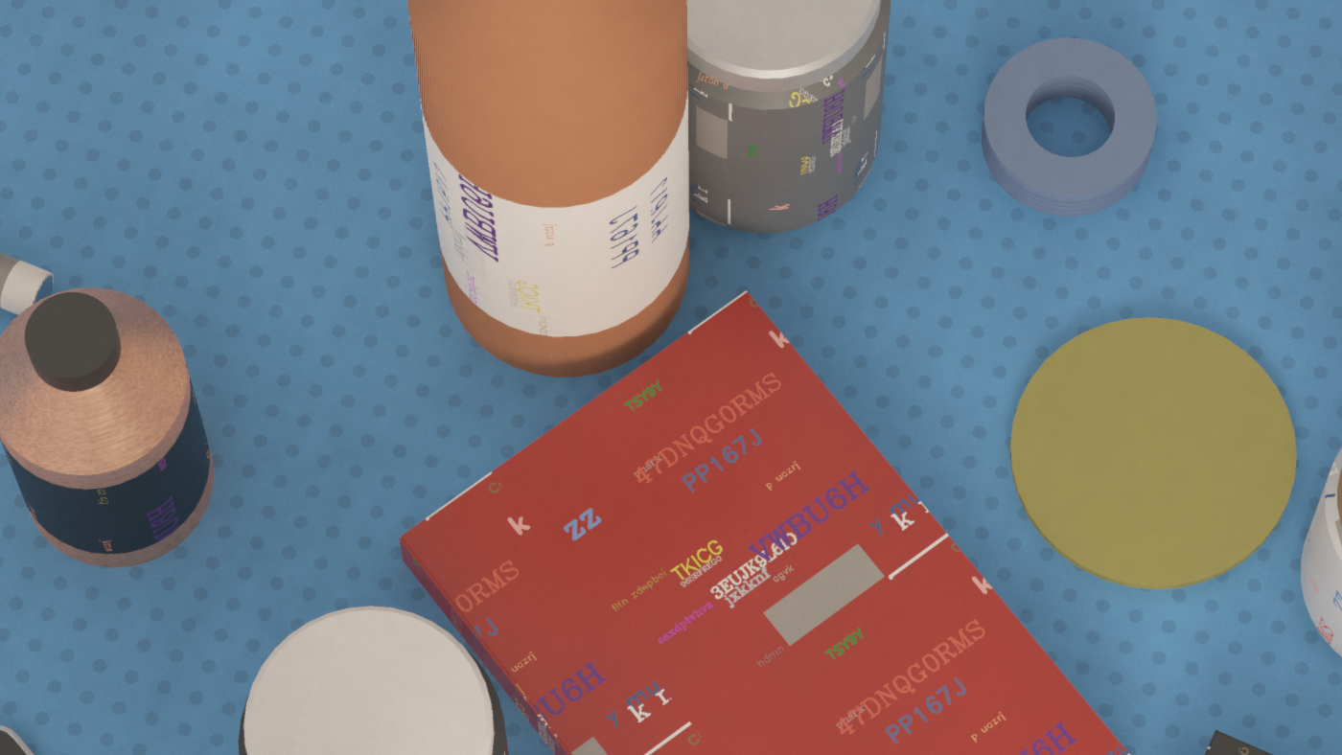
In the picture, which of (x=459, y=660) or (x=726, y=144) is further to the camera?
(x=726, y=144)

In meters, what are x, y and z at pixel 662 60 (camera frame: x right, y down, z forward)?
(-0.003, -0.099, 1.509)

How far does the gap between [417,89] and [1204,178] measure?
0.939 ft

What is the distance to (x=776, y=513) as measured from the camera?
167.0 centimetres

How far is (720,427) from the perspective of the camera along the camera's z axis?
1681 mm

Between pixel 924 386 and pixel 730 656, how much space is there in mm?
131

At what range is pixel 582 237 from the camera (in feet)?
5.235

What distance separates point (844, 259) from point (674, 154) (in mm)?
155

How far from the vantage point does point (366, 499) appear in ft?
5.575

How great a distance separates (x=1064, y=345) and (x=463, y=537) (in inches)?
8.90

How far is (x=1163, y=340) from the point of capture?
1.714m

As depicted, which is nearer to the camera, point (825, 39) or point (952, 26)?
point (825, 39)

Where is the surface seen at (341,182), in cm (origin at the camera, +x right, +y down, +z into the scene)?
(-11.9, -7.0, 174.2)

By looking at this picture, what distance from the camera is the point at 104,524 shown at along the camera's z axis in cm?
164.8

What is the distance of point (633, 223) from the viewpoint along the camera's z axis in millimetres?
1604

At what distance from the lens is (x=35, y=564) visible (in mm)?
1691
